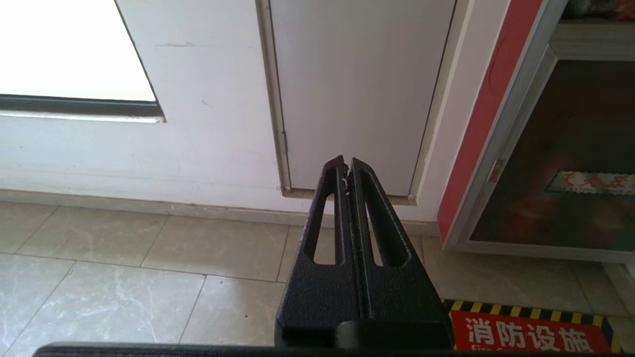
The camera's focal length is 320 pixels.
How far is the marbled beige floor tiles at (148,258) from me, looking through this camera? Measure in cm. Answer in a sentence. In camera coordinates, the marbled beige floor tiles at (148,258) has a depth of 139.7 centimeters.
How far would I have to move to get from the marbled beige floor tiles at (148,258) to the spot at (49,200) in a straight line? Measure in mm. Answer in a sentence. The Euclidean distance from the marbled beige floor tiles at (148,258) to the spot at (49,200) measures 703 millimeters.
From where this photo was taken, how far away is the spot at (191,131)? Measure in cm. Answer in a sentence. From where the picture was taken, the spot at (191,131) is about 120.9 centimeters away.
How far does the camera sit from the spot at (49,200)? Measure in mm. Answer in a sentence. Seen from the camera, the spot at (49,200) lies at a depth of 1617 millimeters.
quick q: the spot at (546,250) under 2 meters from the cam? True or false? true
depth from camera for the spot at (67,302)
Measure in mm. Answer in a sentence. The camera is separated from the spot at (67,302) by 1270 millimeters.
